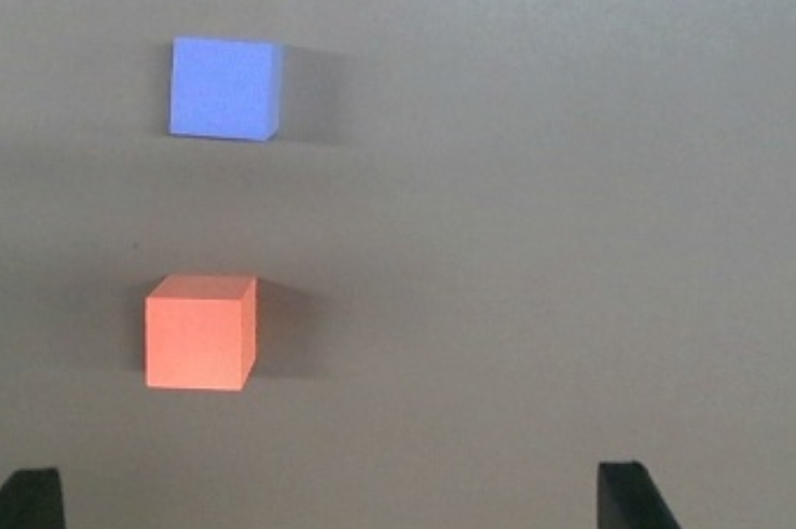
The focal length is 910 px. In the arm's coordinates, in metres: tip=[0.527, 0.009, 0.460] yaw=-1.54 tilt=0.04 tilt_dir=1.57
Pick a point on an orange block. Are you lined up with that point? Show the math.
Orange block: pixel (202, 317)
Spot straight below the gripper: (394, 160)
Gap right in the image ≈ -0.123 m
Gap up in the image ≈ -0.093 m
Image right, in the arm's axes = (cos(yaw), sin(yaw)) = (cos(-1.54), sin(-1.54)) = (0.031, -1.000)
Image up, in the arm's axes = (-sin(yaw), cos(yaw)) = (1.000, 0.031)
Move = gap right * image right + gap up * image up = -0.123 * (0.031, -1.000) + (-0.093) * (1.000, 0.031) = (-0.097, 0.120) m
New position = tip + move = (0.527, 0.009) + (-0.097, 0.120) = (0.430, 0.129) m
Length of the move = sqrt((-0.097)^2 + 0.120^2) = 0.154 m
Lined up (within 0.02 m)? 0.154 >= 0.02, so no
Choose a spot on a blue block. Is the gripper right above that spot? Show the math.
Blue block: pixel (228, 83)
Spot straight below the gripper: (394, 160)
Gap right in the image ≈ -0.100 m
Gap up in the image ≈ 0.057 m
Image right, in the arm's axes = (cos(yaw), sin(yaw)) = (cos(-1.54), sin(-1.54)) = (0.031, -1.000)
Image up, in the arm's axes = (-sin(yaw), cos(yaw)) = (1.000, 0.031)
Move = gap right * image right + gap up * image up = -0.100 * (0.031, -1.000) + 0.057 * (1.000, 0.031) = (0.054, 0.102) m
New position = tip + move = (0.527, 0.009) + (0.054, 0.102) = (0.581, 0.111) m
Length of the move = sqrt(0.054^2 + 0.102^2) = 0.115 m
Lined up (within 0.02 m)? 0.115 >= 0.02, so no
